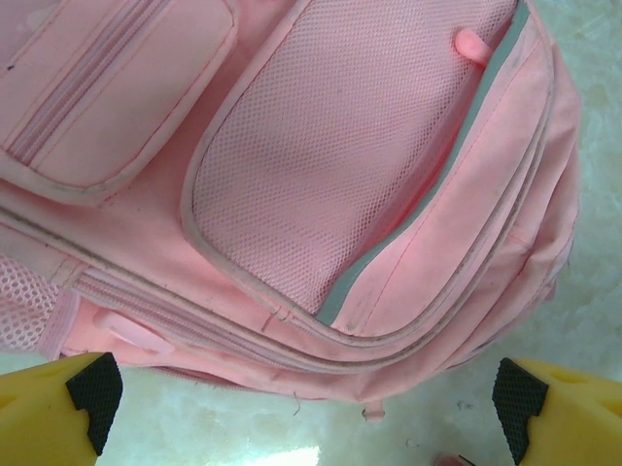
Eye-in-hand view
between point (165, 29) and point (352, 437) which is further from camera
point (352, 437)
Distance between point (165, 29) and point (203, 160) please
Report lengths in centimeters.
approximately 5.1 cm
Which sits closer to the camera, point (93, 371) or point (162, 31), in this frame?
point (93, 371)
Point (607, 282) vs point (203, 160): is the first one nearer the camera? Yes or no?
no
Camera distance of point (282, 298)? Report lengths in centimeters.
approximately 16.8 cm
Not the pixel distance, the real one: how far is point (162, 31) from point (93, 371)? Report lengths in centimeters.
approximately 12.3 cm
